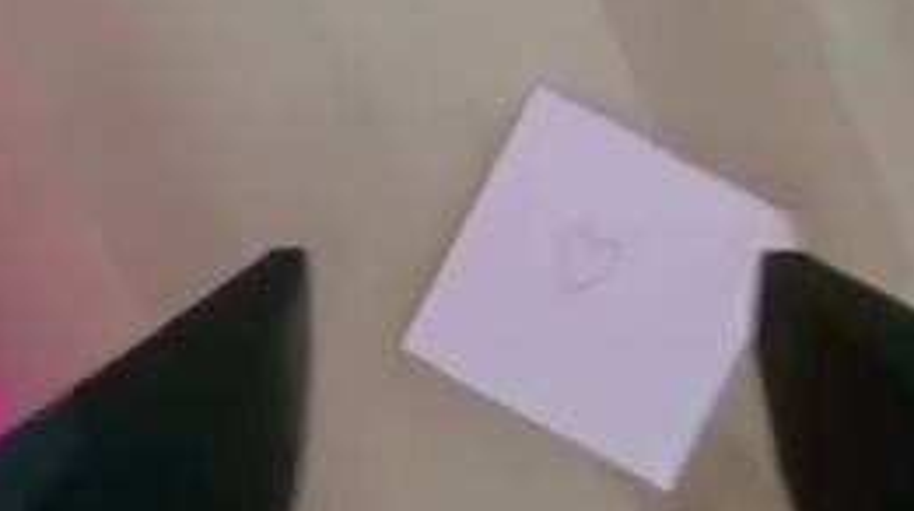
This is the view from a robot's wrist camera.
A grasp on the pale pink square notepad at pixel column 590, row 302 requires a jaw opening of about 7.5 centimeters.
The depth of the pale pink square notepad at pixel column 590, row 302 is 28.8 centimeters.
